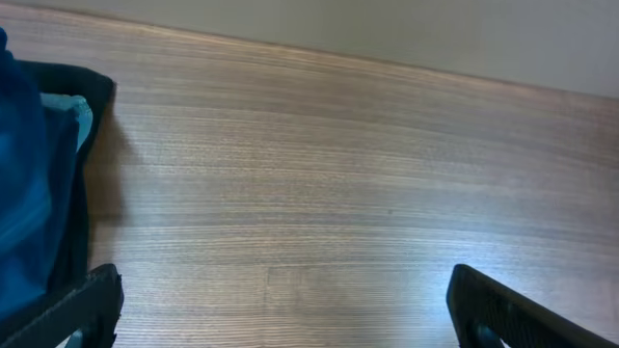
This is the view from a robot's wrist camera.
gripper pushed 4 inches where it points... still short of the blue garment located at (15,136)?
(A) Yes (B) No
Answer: A
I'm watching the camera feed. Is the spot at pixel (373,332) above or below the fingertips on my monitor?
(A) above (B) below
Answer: B
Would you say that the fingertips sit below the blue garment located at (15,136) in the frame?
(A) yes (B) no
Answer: A
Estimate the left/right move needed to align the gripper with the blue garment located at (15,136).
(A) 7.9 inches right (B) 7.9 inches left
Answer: B
